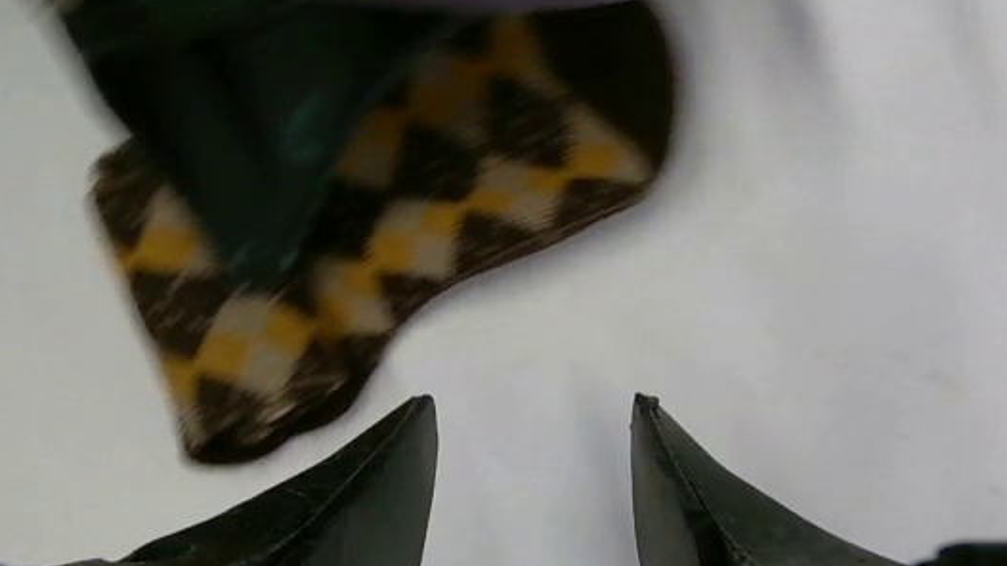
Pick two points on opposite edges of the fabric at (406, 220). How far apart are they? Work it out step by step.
True size: about 17.5 cm
Endpoints: (141, 318), (672, 123)
Apparent size = sqrt((672 - 141)^2 + (318 - 123)^2) = 566 px
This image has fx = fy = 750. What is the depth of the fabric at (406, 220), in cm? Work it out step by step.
Depth = focal length * true size / apparent size = 750 * 17.5 / 566 = 23.2 cm
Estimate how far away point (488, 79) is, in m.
0.231
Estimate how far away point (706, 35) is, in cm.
23.8
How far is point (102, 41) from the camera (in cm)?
16.2
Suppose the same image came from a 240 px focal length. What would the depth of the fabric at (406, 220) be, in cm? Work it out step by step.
Depth = focal length * true size / apparent size = 240 * 17.5 / 566 = 7.4 cm
